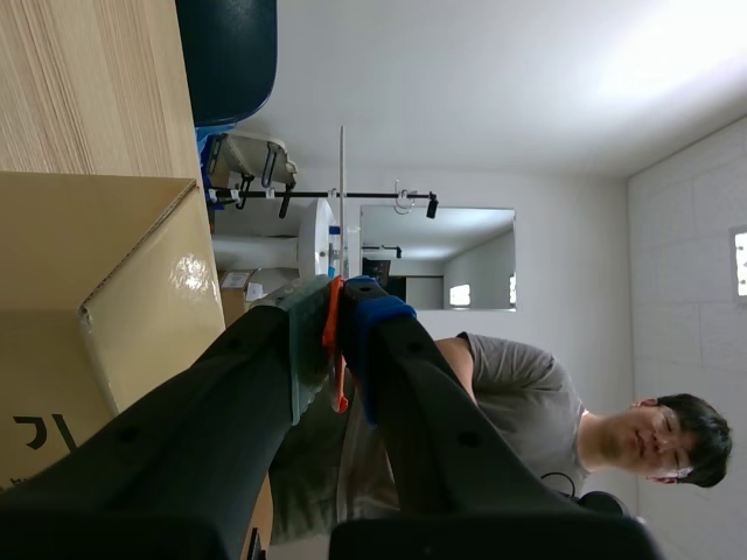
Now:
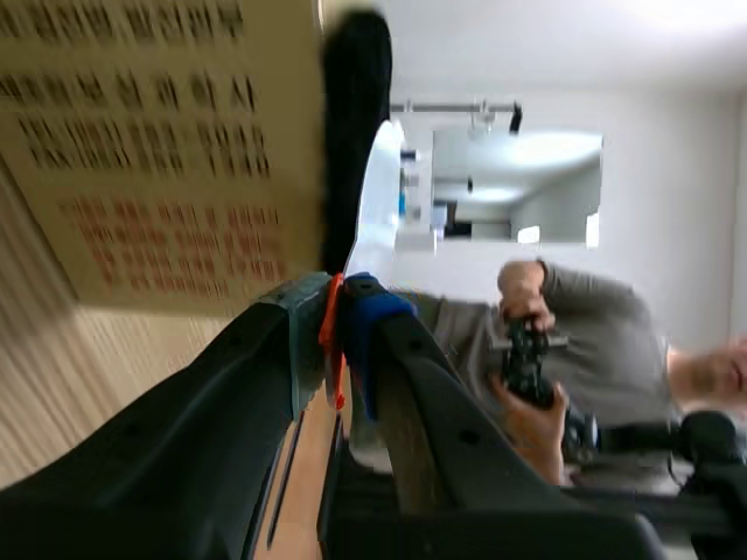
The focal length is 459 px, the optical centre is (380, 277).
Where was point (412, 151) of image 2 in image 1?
[339, 225]
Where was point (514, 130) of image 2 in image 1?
[430, 215]
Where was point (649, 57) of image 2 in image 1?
[547, 148]
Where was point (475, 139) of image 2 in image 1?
[400, 214]
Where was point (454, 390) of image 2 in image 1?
on the gripper
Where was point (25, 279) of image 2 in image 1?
out of view
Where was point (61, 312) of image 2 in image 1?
out of view
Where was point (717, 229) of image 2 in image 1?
[617, 294]
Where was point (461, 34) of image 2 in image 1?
[381, 126]
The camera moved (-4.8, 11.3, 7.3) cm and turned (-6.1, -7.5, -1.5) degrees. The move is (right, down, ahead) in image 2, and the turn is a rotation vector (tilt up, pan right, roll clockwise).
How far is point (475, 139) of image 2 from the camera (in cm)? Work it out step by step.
Same point in image 1: (400, 214)
Lens distortion: small
Corrected for the turn = (400, 214) rotated by (6.1, 7.5, 1.5) degrees = (464, 163)
Shift in y = 163 - 139 = 24 px
Pixels from centre = 163 - 277 = -114 px
Depth = (focal length × move down - pixels from centre × move ahead) / shift = (459 × 11.3 - (-114) × 7.3) / 24 = (5186.7 - (-832.2)) / 24 = 6018.9 / 24 = 250.8 cm
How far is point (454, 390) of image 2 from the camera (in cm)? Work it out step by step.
Same point in image 1: it moves with the camera, so can't triangulate
Estimated depth ≈ 7.5 cm
